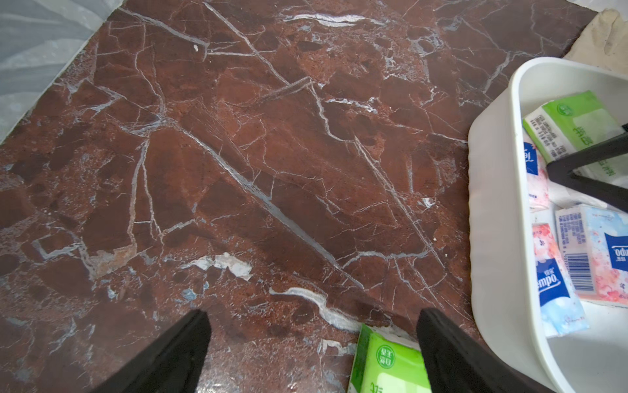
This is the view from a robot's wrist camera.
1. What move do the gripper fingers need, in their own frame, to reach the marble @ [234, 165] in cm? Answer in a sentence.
The TCP reaches the marble @ [234, 165] after a tool-frame translation of 7.2 centimetres left, 1.9 centimetres up and 12.9 centimetres forward.
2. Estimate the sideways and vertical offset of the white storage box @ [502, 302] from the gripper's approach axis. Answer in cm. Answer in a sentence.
The sideways and vertical offset from the gripper's axis to the white storage box @ [502, 302] is 12.8 centimetres right and 3.9 centimetres down.
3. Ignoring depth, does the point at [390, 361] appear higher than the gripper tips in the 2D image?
No.
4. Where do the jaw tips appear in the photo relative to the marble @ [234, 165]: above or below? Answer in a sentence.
In the photo, the jaw tips are below the marble @ [234, 165].
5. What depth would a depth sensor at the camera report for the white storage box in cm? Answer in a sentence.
The camera's distance to the white storage box comes out to 14.8 centimetres.
